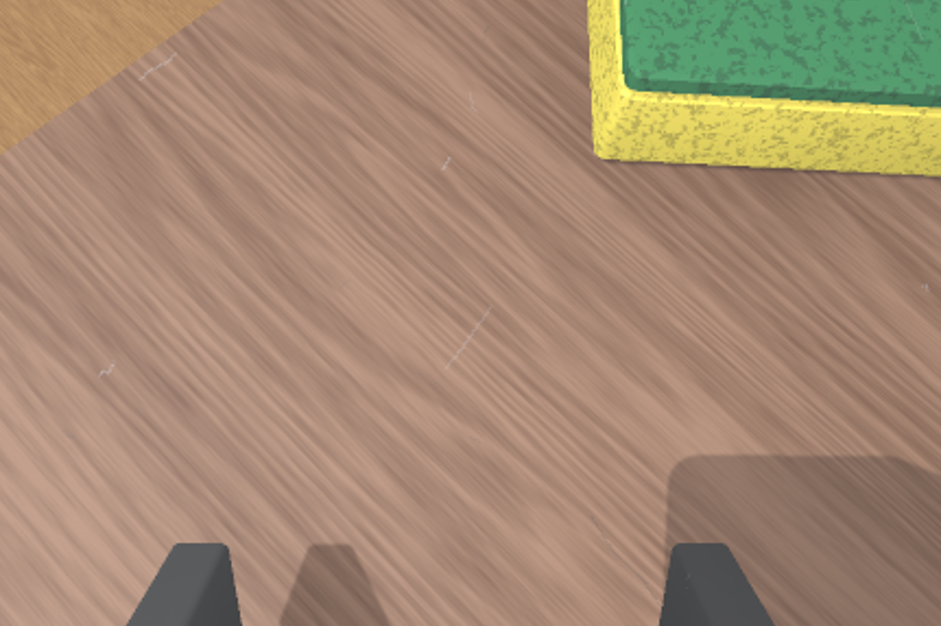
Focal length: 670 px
What's the approach-axis offset to the sponge from the fingertips? -> 83 mm.
Please tell me how far I should go up or down in the tool frame to center on the sponge. -> 94 mm up.
Is point (153, 515) less than 170 mm away from the gripper tips or not? -> Yes.
How far is point (260, 199) beyond where the jaws currently end, along the gripper axis? -> 84 mm.
Need to align with point (260, 199): what's my horizontal and vertical correction? -> 48 mm to the left / 54 mm up.
Sideways move to line up with the sponge, please. -> 82 mm to the right.
